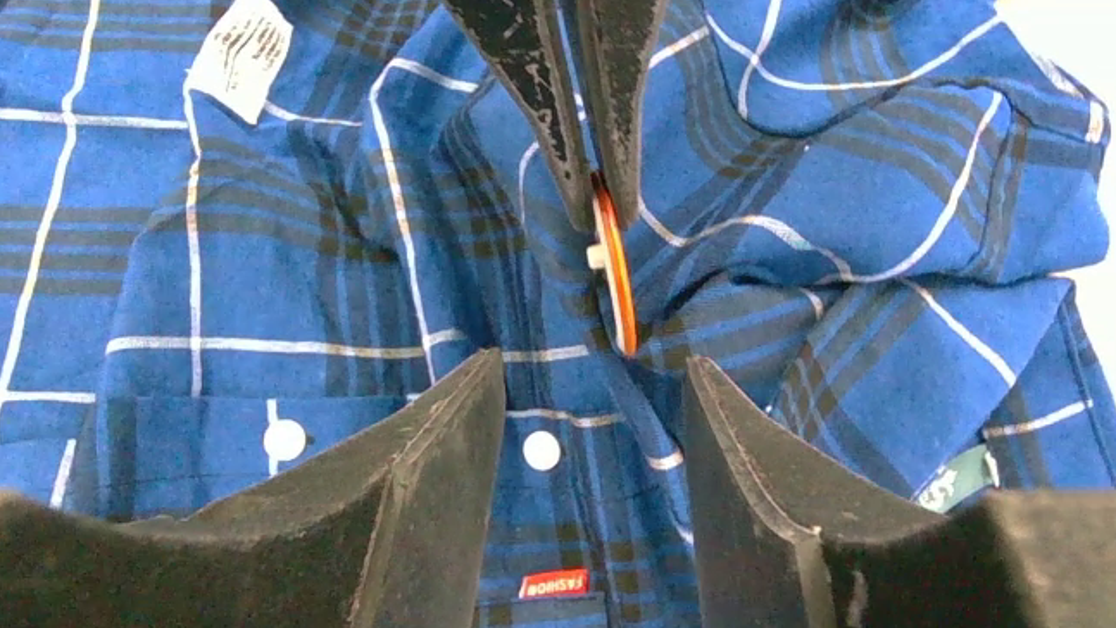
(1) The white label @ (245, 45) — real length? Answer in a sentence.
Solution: That's around 4.2 centimetres.
